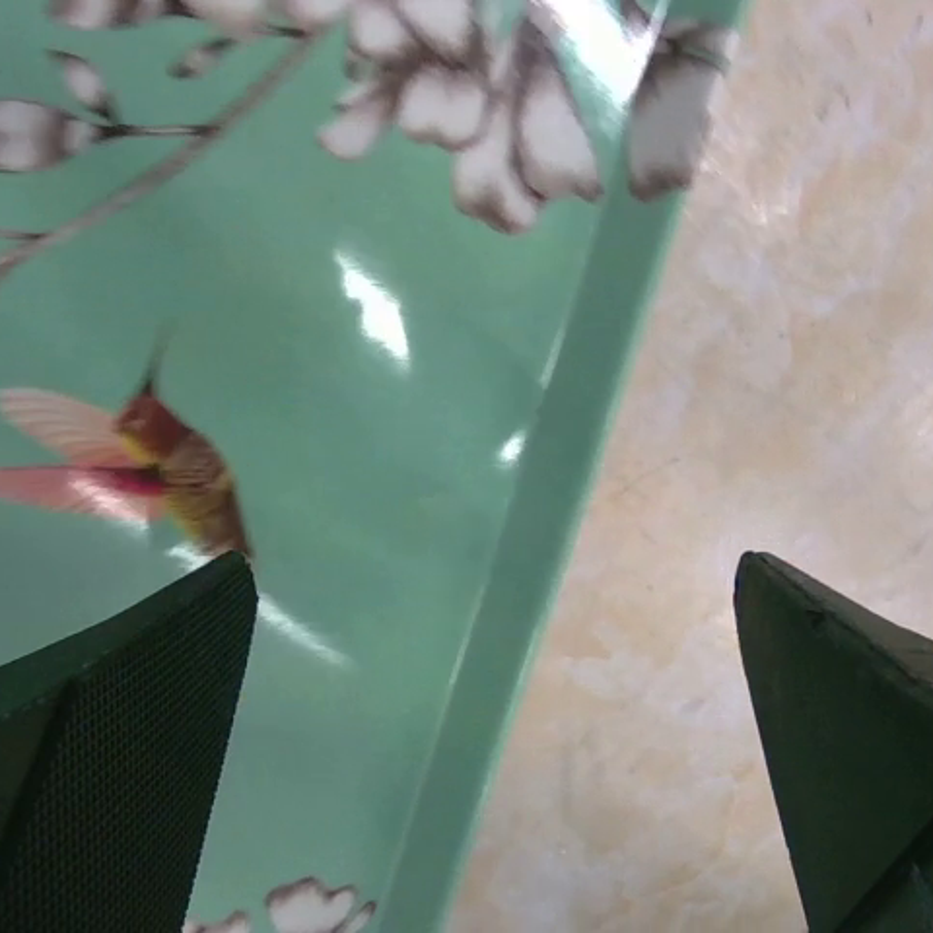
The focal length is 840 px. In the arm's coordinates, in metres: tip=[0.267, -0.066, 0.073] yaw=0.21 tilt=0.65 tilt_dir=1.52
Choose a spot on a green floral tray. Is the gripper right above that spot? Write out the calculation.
Green floral tray: at (100, 247)
Spot straight below the gripper: (451, 495)
Gap right in the image ~ -0.071 m
Gap up in the image ~ 0.057 m
Image right, in the arm's axes = (cos(yaw), sin(yaw)) = (cos(0.21), sin(0.21)) = (0.978, 0.208)
Image up, in the arm's axes = (-sin(yaw), cos(yaw)) = (-0.208, 0.978)
Move = gap right * image right + gap up * image up = -0.071 * (0.978, 0.208) + 0.057 * (-0.208, 0.978) = (-0.081, 0.041) m
Target = tip + move = (0.267, -0.066) + (-0.081, 0.041) = (0.186, -0.025) m
Length of the move = sqrt((-0.081)**2 + 0.041**2) = 0.091 m
Lined up (within 0.02 m)? 0.091 >= 0.02, so no
